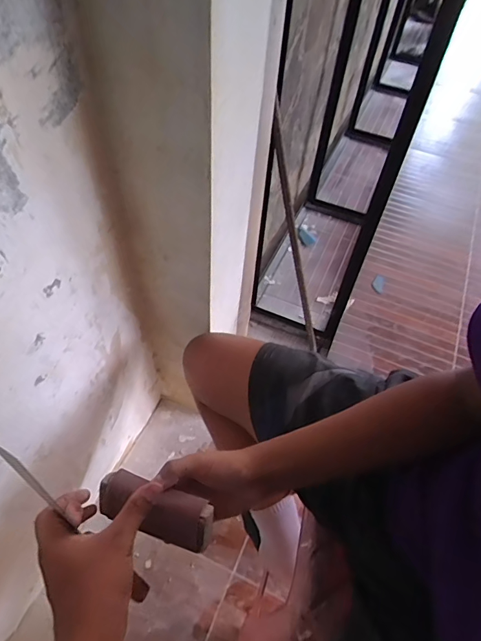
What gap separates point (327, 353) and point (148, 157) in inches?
36.11

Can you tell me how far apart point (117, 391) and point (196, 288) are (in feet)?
1.03

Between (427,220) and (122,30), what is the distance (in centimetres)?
164.1

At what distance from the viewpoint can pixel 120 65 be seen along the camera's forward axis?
0.44 m

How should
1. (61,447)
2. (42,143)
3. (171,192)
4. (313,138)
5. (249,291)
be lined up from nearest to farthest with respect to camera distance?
(42,143)
(171,192)
(61,447)
(249,291)
(313,138)

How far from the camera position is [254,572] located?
910 millimetres

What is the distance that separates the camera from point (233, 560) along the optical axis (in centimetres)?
92.0

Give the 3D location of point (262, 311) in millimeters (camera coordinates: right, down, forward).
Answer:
(73, -29, 1332)

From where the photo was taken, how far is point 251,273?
3.233 ft

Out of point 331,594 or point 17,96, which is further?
point 331,594

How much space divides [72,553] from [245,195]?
0.57 meters

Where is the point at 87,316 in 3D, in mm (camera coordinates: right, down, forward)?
(-241, -7, 640)

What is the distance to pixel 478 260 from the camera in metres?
1.56

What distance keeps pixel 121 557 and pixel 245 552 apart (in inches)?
27.85

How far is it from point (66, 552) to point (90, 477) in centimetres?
60.2

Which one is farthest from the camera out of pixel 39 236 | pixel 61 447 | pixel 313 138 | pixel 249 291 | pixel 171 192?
pixel 313 138

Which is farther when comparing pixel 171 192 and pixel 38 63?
pixel 171 192

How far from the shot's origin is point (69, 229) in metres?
0.53

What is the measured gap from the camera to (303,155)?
1529 millimetres

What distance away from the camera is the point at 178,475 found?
400 mm

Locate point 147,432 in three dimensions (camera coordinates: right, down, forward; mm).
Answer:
(-249, 301, 1090)

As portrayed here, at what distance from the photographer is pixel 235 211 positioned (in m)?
0.73

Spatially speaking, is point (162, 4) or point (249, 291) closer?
point (162, 4)
